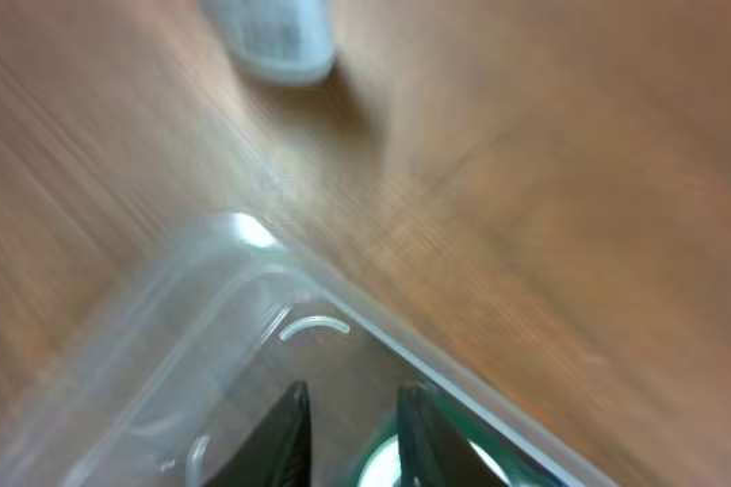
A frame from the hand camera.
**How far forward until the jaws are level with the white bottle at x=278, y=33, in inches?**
5.3 inches

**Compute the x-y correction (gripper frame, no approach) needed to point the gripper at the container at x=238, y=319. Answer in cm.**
left: 6.1 centimetres, down: 4.9 centimetres

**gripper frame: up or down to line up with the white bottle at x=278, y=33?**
up

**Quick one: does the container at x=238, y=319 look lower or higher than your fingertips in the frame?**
higher

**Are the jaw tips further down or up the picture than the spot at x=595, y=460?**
up

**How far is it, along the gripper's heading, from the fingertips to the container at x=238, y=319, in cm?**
10.2 centimetres

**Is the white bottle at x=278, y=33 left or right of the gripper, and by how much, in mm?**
left: 38 millimetres

